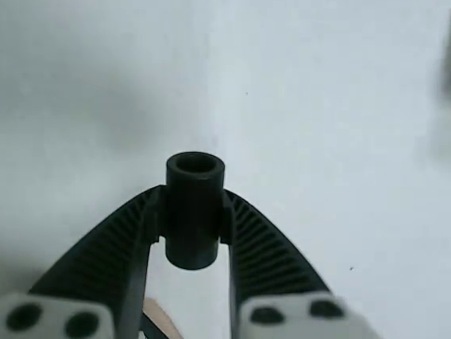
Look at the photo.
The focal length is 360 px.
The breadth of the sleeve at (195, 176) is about 2.0 cm.
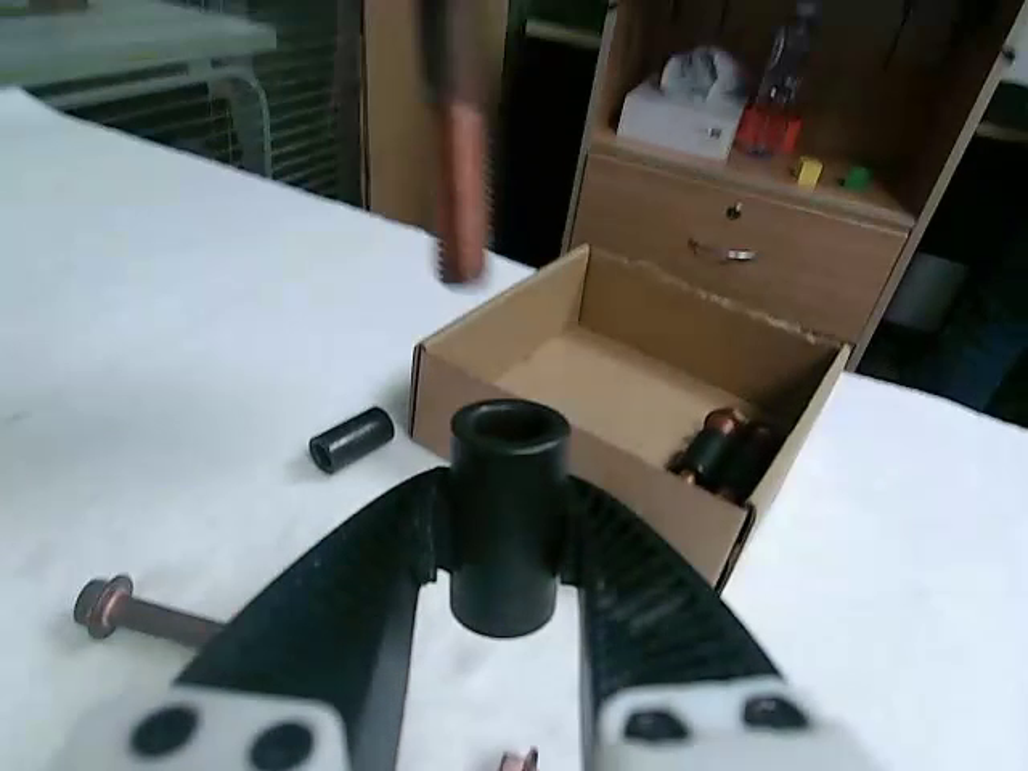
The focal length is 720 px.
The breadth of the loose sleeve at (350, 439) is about 1.7 cm.
